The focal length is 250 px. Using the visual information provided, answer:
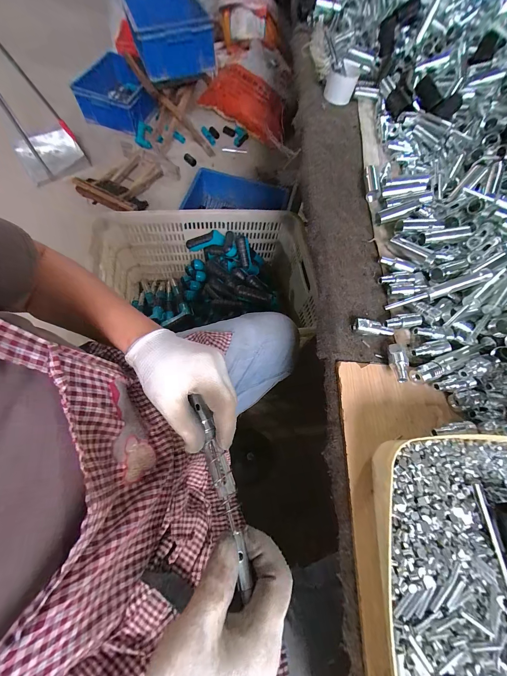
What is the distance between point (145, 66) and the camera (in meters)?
1.04

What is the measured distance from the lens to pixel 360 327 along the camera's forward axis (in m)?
0.34

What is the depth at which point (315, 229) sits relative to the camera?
1.408 feet

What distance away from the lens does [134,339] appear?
0.26m

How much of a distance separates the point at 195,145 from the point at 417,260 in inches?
52.76

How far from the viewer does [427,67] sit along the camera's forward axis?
608 mm

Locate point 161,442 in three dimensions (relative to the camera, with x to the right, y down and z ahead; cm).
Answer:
(-10.5, 12.0, 28.6)

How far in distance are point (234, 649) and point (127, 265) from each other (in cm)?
90.4

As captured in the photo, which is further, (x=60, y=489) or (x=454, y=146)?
(x=454, y=146)

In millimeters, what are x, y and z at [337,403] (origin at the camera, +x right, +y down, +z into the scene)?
(106, 82, 313)

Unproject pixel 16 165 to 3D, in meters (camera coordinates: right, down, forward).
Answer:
(-1.046, -0.759, 1.099)

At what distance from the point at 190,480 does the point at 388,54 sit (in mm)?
1063

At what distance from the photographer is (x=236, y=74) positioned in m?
1.16

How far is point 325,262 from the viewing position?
1.296 ft

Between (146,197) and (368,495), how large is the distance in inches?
51.06

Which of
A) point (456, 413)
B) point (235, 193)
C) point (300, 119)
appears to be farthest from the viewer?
point (235, 193)

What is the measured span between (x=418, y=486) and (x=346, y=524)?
3.43 inches

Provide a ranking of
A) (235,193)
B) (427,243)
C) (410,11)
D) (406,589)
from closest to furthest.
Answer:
(406,589) → (427,243) → (410,11) → (235,193)

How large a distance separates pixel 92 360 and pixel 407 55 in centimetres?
99.9

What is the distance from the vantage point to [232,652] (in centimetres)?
15.3

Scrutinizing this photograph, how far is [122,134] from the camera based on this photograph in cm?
121.1

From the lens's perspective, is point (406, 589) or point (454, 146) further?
point (454, 146)
